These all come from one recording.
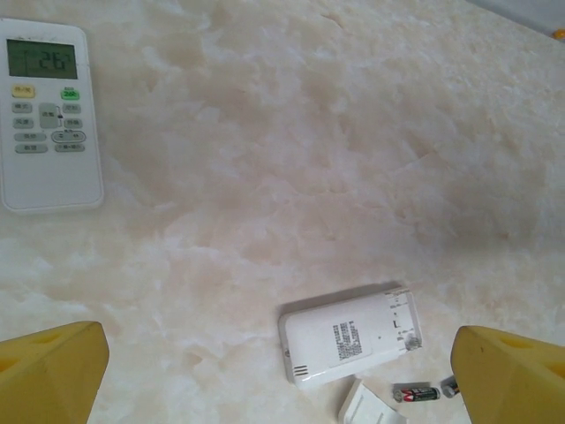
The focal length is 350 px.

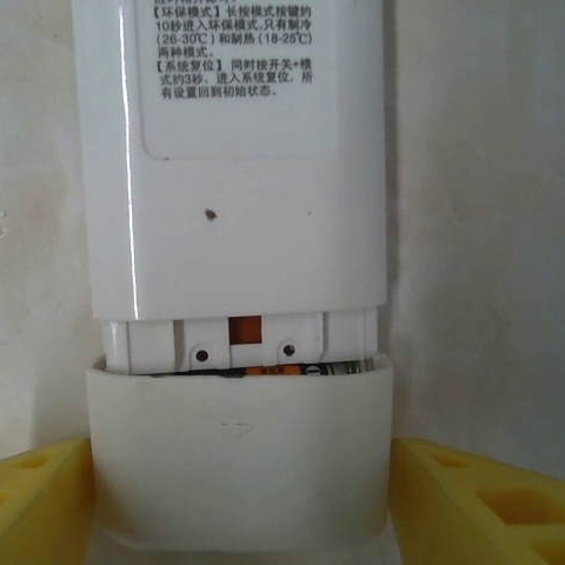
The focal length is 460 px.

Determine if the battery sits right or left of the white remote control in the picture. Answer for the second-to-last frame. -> right
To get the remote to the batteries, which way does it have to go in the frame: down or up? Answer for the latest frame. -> down
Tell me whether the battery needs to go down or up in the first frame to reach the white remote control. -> up
